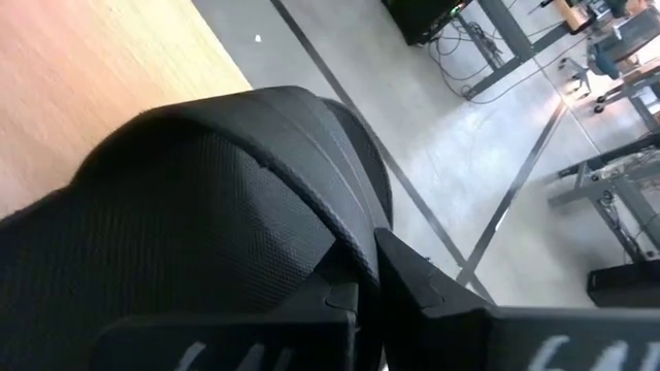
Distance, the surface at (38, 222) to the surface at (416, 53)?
About 2.71 meters.

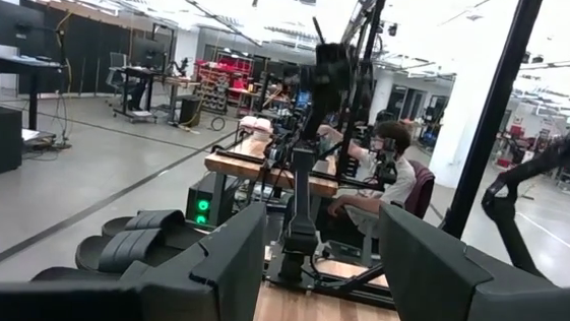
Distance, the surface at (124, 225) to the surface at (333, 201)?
About 1.55 meters.

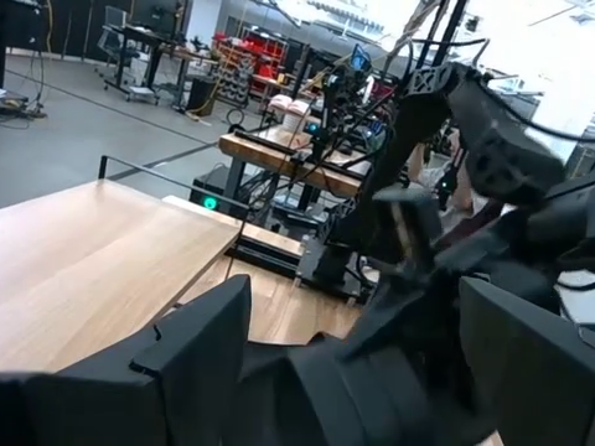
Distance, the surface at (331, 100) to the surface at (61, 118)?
About 3.32 meters.

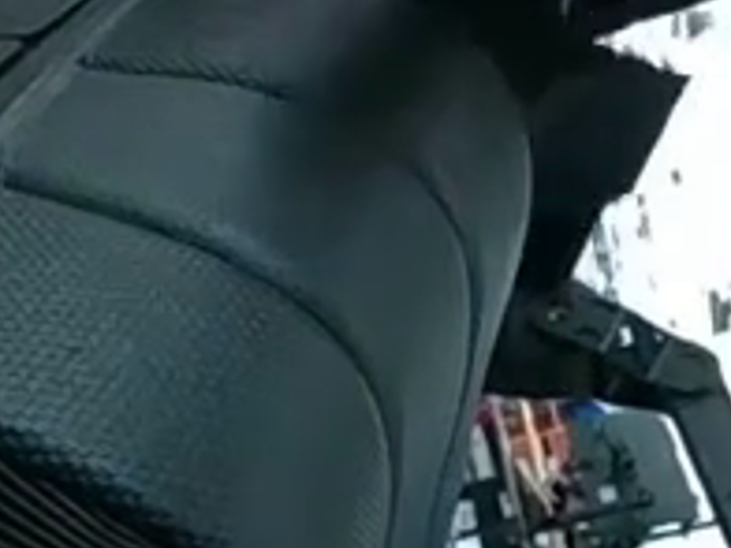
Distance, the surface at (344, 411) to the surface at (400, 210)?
About 0.03 meters.

